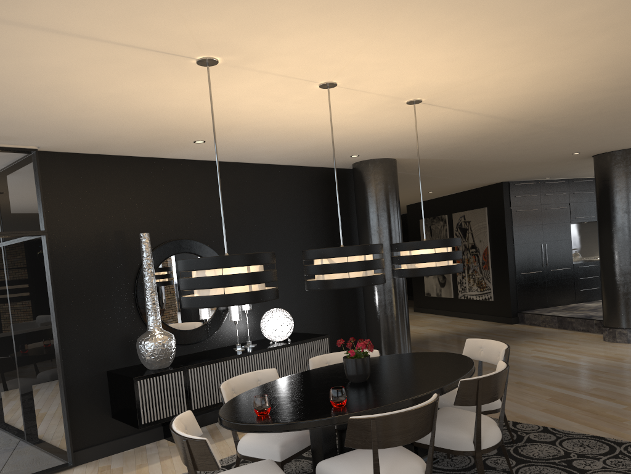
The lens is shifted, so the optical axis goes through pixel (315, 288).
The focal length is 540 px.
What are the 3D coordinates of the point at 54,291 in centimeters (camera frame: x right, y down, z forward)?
(-224, 2, 468)

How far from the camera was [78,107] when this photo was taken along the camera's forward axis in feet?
11.7

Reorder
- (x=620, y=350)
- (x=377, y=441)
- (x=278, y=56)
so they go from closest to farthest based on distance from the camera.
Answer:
(x=377, y=441)
(x=278, y=56)
(x=620, y=350)

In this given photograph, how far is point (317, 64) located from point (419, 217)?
10.5m

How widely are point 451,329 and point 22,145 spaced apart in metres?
8.12

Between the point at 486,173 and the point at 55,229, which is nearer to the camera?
the point at 55,229

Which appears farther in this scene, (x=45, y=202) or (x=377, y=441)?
(x=45, y=202)

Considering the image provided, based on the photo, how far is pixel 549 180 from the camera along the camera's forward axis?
10.7 meters

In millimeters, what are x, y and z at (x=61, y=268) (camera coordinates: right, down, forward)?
(-2203, -177, 4715)

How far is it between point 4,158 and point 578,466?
4.98 m

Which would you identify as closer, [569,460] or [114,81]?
[114,81]

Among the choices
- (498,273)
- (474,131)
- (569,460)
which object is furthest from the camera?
(498,273)

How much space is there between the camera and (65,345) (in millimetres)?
4729

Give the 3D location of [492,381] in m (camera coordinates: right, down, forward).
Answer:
(1.11, 0.58, 3.40)

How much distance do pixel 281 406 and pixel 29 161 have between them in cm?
312

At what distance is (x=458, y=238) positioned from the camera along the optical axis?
4.04 m

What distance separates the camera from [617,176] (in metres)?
7.66

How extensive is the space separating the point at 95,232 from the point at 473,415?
140 inches

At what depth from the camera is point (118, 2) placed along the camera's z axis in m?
2.23

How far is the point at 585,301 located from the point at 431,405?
31.2 feet

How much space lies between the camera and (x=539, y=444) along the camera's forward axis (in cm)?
426

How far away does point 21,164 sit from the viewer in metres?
4.51

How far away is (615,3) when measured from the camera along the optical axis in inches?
106
